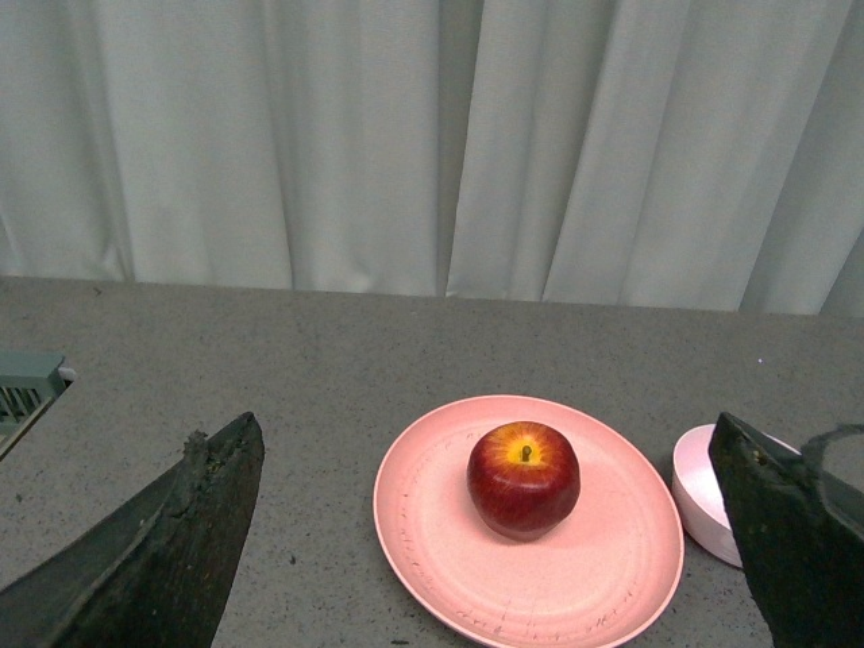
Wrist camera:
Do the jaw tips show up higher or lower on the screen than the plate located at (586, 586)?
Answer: In the image, the jaw tips appear higher than the plate located at (586, 586).
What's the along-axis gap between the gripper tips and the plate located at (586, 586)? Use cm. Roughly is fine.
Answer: 15 cm along the approach axis.
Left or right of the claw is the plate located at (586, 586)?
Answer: Right, that's it.
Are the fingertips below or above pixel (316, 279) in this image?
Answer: In the image, the fingertips are below pixel (316, 279).
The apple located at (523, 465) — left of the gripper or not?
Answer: no
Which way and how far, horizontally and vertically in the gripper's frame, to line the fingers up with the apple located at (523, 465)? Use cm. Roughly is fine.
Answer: The sideways and vertical offset from the gripper's axis to the apple located at (523, 465) is 5 cm to the right and 20 cm down.
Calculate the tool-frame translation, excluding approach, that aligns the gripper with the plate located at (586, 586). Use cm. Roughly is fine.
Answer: Move the gripper 10 cm to the right and 27 cm down.
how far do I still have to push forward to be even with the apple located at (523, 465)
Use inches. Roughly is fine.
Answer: I'd say 8 in.
